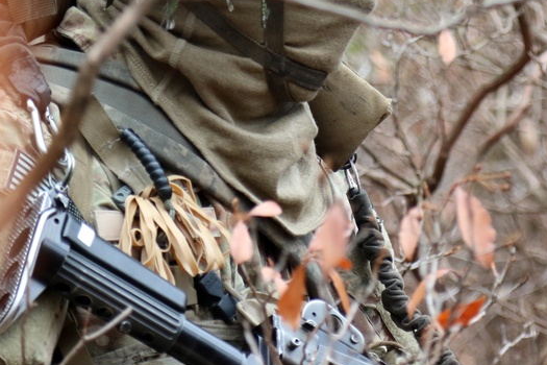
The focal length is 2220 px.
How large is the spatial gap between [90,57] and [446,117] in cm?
969

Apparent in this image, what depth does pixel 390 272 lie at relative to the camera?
647 cm

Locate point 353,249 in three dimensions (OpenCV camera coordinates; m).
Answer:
(0.24, 0.20, 6.57)

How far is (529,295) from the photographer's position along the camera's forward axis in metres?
11.7

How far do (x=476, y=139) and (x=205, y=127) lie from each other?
696 cm

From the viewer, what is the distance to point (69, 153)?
4743 millimetres

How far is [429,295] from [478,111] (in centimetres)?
679

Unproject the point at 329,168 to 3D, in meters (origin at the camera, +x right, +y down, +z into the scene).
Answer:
(0.17, -0.04, 6.52)

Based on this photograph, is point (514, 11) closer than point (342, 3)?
No

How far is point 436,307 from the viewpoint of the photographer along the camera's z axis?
242 inches

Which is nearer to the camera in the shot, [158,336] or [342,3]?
[158,336]

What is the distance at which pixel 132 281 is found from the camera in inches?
181

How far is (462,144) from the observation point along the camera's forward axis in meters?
13.0

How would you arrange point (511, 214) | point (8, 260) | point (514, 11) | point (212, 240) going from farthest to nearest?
point (511, 214) > point (514, 11) > point (212, 240) > point (8, 260)

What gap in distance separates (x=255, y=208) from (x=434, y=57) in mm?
6061

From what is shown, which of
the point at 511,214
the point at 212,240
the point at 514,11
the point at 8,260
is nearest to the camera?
the point at 8,260

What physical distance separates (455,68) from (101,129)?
6.88 m

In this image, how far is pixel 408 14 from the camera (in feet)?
39.3

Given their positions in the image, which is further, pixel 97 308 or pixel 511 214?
pixel 511 214

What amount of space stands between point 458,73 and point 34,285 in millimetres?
7855

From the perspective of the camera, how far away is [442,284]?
33.6ft

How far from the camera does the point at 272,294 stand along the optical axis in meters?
5.37

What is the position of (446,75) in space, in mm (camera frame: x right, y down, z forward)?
(934, -576, 11935)
